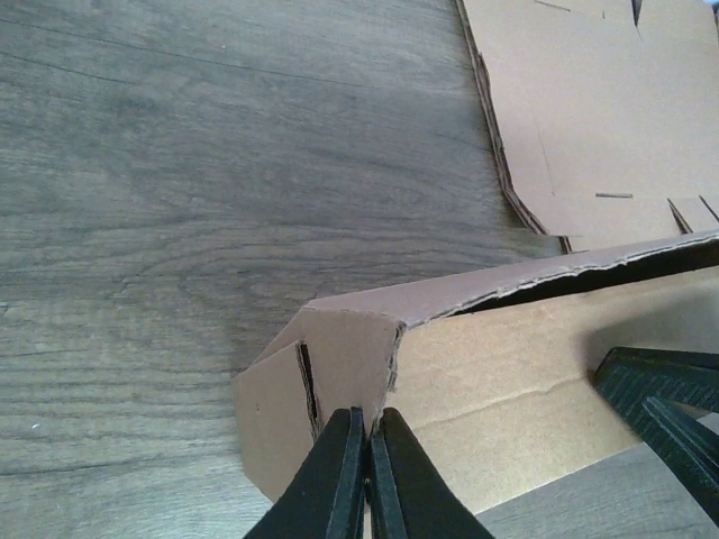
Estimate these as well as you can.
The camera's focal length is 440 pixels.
Compare the point at <360, 221> with the point at <116, 329>: which one is closer to the camera?
point at <116, 329>
Looking at this photo, what's the depth of the point at <447, 83> (cm)? Number only.
43.8
camera to the point at <190, 352> longer than camera to the point at <583, 47>? True or false?
false
